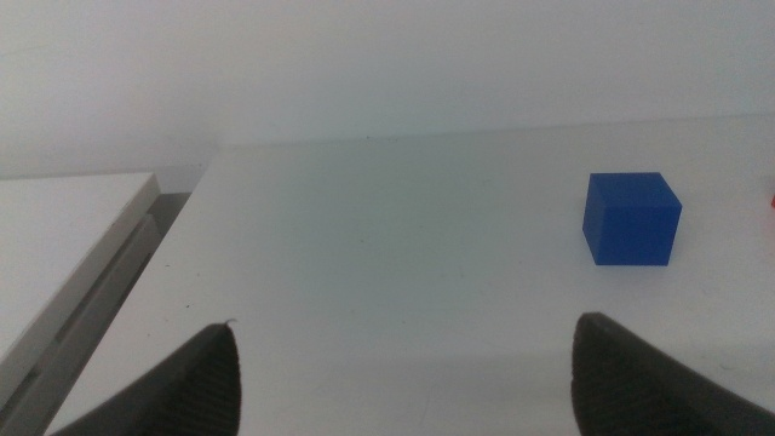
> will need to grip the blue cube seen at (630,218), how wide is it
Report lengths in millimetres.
67
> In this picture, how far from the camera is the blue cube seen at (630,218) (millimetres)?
386
